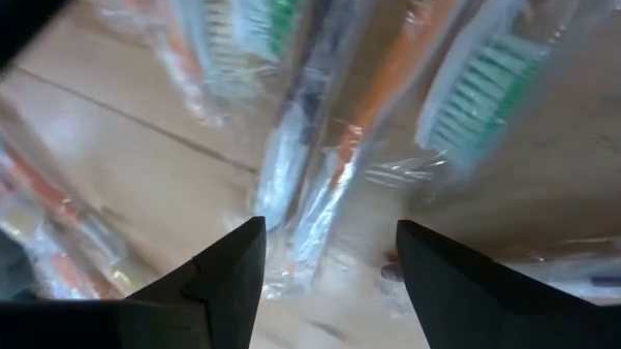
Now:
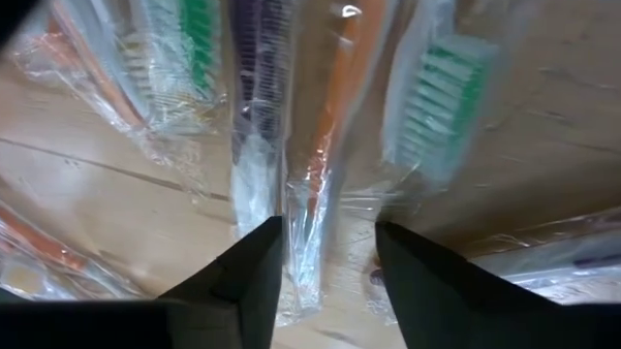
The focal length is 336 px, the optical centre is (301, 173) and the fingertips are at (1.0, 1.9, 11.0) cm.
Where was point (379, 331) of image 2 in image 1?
[383, 328]
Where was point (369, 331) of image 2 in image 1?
[370, 327]
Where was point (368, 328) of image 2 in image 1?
[369, 323]
